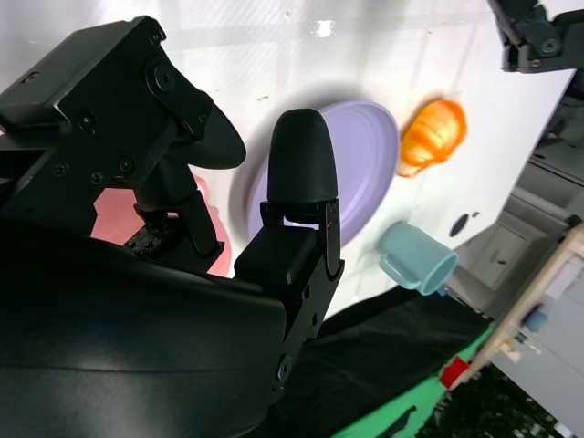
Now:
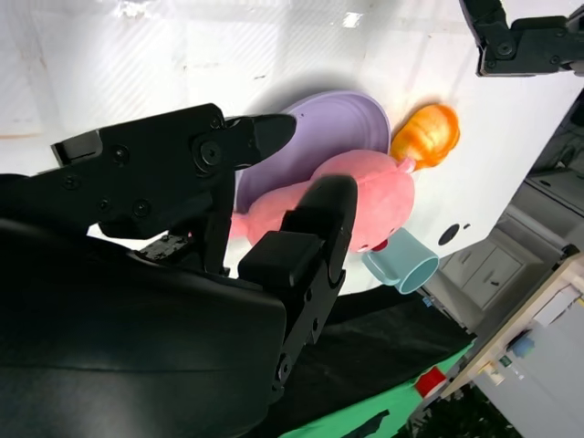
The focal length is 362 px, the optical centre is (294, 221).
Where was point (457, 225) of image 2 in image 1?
[466, 215]
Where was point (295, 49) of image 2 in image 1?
[296, 64]
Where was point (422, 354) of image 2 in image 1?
[443, 345]
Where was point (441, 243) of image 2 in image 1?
[452, 234]
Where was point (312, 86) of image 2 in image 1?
[316, 99]
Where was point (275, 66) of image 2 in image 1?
[277, 84]
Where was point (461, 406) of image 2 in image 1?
[479, 385]
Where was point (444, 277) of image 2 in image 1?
hidden
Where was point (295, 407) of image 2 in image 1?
[323, 417]
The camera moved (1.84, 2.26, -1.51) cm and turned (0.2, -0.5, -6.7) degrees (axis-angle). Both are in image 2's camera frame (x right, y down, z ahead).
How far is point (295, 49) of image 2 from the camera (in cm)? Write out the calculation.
In image 1: (296, 64)
Lens distortion: small
With the camera's turn undone = (296, 64) rotated by (-0.2, 0.5, 6.7) degrees = (317, 67)
Disparity in x = 317 - 295 = 22 px
Pixels from centre = 317 - 294 = 23 px
Depth = (focal length × move right - pixels from centre × move ahead) / disparity = (362 × 1.84 - 23 × (-1.51)) / 22 = (666.08 - (-34.73)) / 22 = 700.81 / 22 = 31.9 cm
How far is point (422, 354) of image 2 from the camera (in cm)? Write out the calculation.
In image 1: (443, 345)
Lens distortion: small
With the camera's turn undone = (443, 345) rotated by (-0.2, 0.5, 6.7) degrees = (431, 364)
Disparity in y = 364 - 354 = 10 px
Pixels from centre = 364 - 221 = 143 px
Depth = (focal length × move down - pixels from centre × move ahead) / disparity = (362 × 2.26 - 143 × (-1.51)) / 10 = (818.12 - (-215.93)) / 10 = 1034.05 / 10 = 103.4 cm
